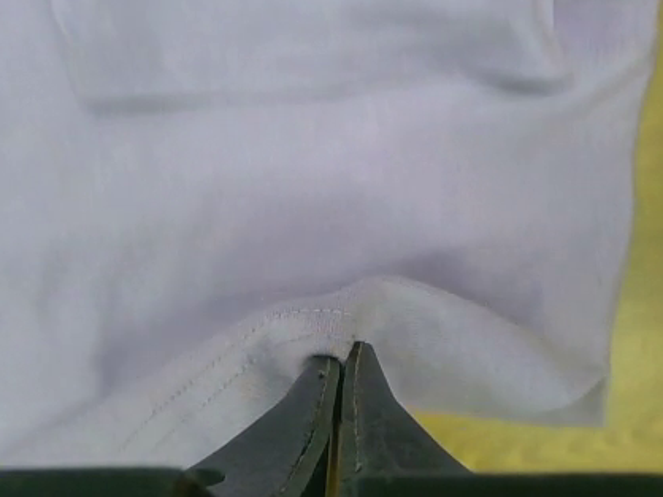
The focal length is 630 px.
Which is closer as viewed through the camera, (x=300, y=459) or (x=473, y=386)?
(x=300, y=459)

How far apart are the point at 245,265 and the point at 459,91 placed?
0.105m

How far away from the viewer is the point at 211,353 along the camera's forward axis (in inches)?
9.45

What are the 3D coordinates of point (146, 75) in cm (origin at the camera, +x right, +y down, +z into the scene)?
(-6.8, -6.4, 23.8)

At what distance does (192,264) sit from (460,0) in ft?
0.453

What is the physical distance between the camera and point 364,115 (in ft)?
0.782

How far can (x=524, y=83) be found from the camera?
232mm

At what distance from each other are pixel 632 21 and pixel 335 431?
21.0 centimetres

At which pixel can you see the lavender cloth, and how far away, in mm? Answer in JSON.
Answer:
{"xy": [256, 132], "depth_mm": 240}

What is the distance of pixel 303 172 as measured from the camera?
0.790 feet

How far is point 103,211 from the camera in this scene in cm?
24.4

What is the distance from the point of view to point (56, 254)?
246 millimetres

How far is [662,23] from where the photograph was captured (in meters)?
0.232

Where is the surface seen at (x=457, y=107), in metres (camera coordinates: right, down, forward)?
(0.048, -0.053, 0.238)

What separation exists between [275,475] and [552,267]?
19.1 cm

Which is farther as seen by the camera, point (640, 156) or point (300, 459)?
point (640, 156)

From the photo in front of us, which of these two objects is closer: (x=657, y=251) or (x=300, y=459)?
(x=300, y=459)

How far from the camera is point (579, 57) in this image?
23.2cm
